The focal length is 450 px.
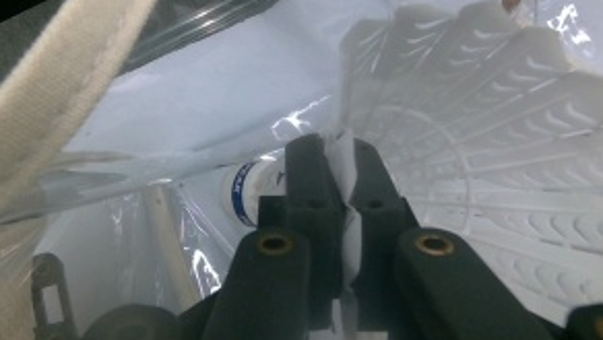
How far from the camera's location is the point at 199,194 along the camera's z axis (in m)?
0.241

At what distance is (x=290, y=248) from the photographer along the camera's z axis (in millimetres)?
73

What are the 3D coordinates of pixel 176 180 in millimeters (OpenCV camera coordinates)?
(-69, 6, 244)

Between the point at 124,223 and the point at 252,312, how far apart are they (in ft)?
0.656

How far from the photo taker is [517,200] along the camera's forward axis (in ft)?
0.541

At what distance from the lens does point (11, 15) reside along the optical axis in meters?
1.090

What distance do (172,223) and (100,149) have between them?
74 mm

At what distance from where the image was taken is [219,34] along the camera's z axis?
291 millimetres

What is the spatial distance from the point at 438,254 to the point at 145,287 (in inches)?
7.41

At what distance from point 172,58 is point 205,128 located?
0.205 ft

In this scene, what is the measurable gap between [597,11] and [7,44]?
1274 mm

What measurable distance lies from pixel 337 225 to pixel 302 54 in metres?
0.210

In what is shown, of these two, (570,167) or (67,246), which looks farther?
(67,246)

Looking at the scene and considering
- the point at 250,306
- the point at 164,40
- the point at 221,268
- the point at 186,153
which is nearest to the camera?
the point at 250,306

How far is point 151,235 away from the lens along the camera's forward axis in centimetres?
23.4

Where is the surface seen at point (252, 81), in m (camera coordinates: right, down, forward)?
(-0.030, -0.054, 0.272)

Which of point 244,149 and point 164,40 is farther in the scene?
point 164,40

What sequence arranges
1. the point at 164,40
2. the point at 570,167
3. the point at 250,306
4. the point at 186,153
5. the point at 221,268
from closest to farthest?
1. the point at 250,306
2. the point at 570,167
3. the point at 221,268
4. the point at 186,153
5. the point at 164,40

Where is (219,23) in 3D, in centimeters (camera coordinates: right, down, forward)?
(-5.5, -9.9, 29.5)

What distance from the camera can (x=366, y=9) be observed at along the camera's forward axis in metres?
0.287

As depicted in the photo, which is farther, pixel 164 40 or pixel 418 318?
pixel 164 40

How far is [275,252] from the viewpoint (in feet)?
0.234

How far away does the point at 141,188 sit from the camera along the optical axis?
0.798 ft
